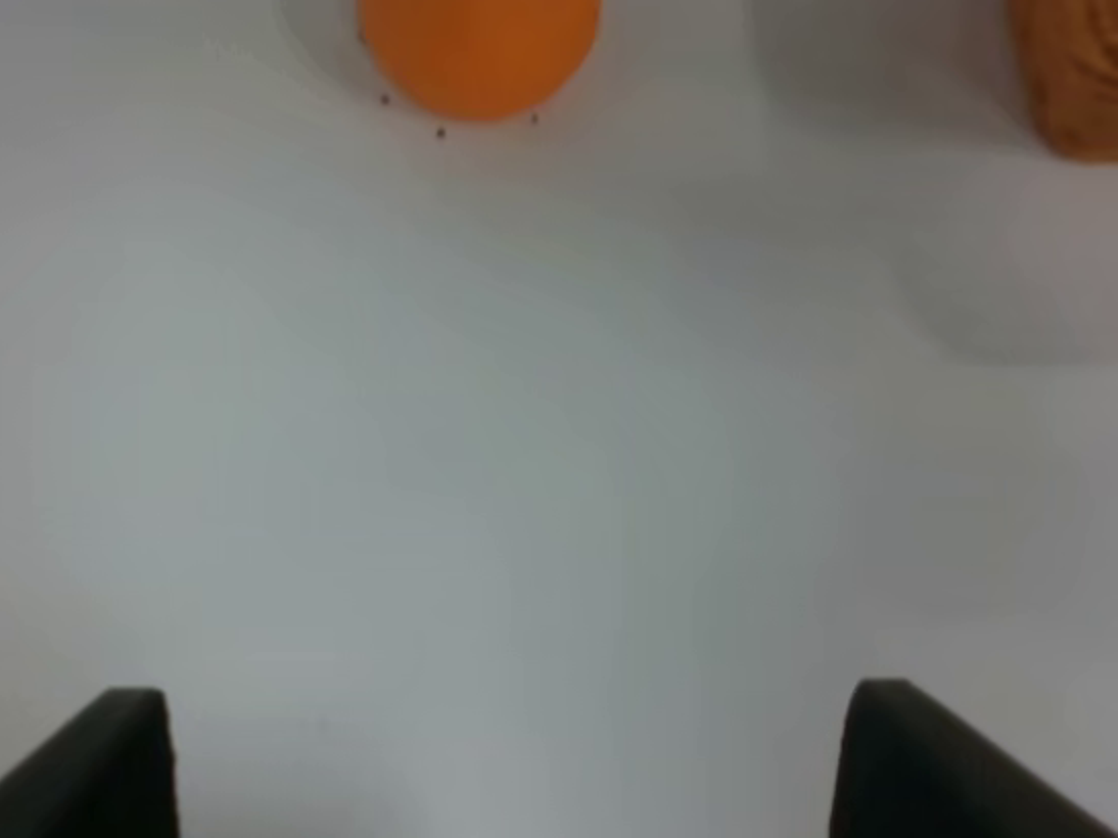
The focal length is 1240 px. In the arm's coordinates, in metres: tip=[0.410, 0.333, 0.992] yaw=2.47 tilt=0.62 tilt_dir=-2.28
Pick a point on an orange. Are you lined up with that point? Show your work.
Orange: pixel (479, 41)
Spot straight below the gripper: (459, 753)
Error right in the image: about 0.006 m
Error up in the image: about 0.219 m
Image right, in the arm's axes = (cos(yaw), sin(yaw)) = (cos(2.47), sin(2.47)) = (-0.783, 0.622)
Image up, in the arm's axes = (-sin(yaw), cos(yaw)) = (-0.622, -0.783)
Move = error right * image right + error up * image up = 0.006 * (-0.783, 0.622) + 0.219 * (-0.622, -0.783) = (-0.141, -0.168) m
Target = tip + move = (0.410, 0.333) + (-0.141, -0.168) = (0.269, 0.165) m
Distance to move = sqrt((-0.141)^2 + (-0.168)^2) = 0.219 m
Lined up (within 0.02 m)? 0.219 >= 0.02, so no
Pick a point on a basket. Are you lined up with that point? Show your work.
Basket: pixel (1067, 66)
Spot straight below the gripper: (459, 753)
Error right in the image: about 0.184 m
Error up in the image: about 0.204 m
Image right, in the arm's axes = (cos(yaw), sin(yaw)) = (cos(2.47), sin(2.47)) = (-0.783, 0.622)
Image up, in the arm's axes = (-sin(yaw), cos(yaw)) = (-0.622, -0.783)
Move = error right * image right + error up * image up = 0.184 * (-0.783, 0.622) + 0.204 * (-0.622, -0.783) = (-0.271, -0.045) m
Target = tip + move = (0.410, 0.333) + (-0.271, -0.045) = (0.139, 0.288) m
Distance to move = sqrt((-0.271)^2 + (-0.045)^2) = 0.275 m
Lined up (within 0.02 m)? 0.275 >= 0.02, so no
